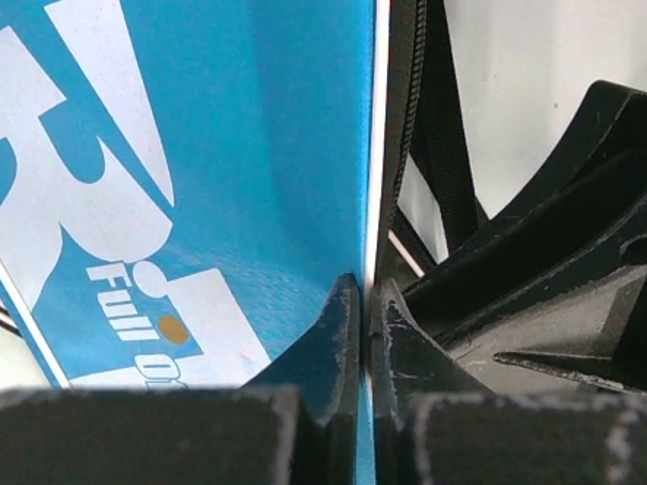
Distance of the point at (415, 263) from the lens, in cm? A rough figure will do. 28cm
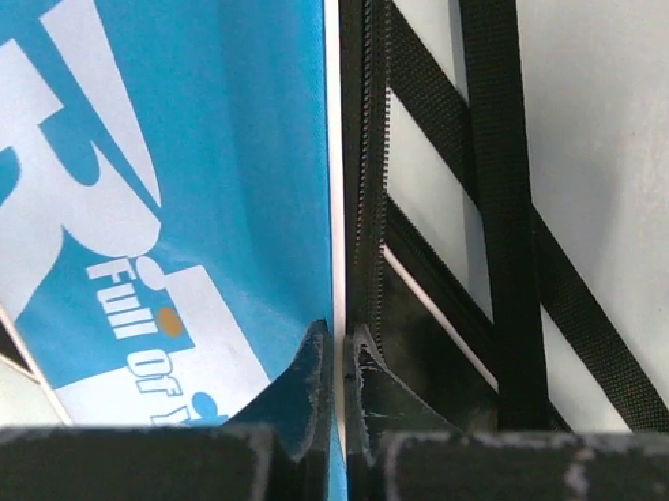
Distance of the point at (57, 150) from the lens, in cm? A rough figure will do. 19cm
